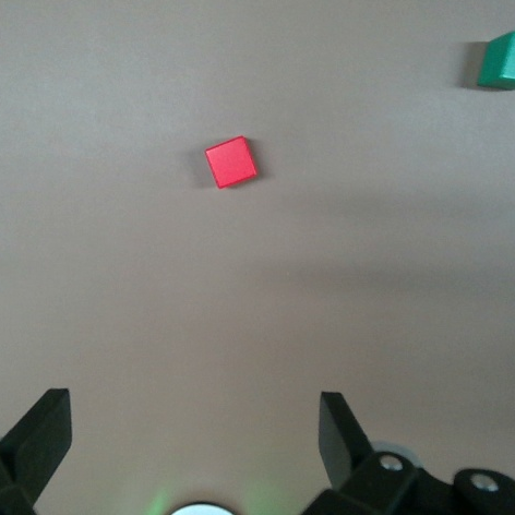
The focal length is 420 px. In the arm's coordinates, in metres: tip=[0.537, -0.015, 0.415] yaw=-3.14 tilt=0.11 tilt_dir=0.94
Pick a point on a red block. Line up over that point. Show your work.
Red block: pixel (232, 166)
Where the gripper would land: (235, 248)
Error right in the picture ≈ 0.000 m
Error up in the picture ≈ 0.107 m
Picture right, in the arm's axes = (cos(yaw), sin(yaw)) = (cos(-3.14), sin(-3.14)) = (-1.000, -0.002)
Picture up, in the arm's axes = (-sin(yaw), cos(yaw)) = (0.002, -1.000)
Move = error right * picture right + error up * picture up = 0.000 * (-1.000, -0.002) + 0.107 * (0.002, -1.000) = (0.000, -0.107) m
Target = tip + move = (0.537, -0.015) + (0.000, -0.107) = (0.537, -0.122) m
Length of the move = sqrt(0.000^2 + (-0.107)^2) = 0.107 m
Lined up before the move (within 0.02 m)? 0.107 >= 0.02, so no
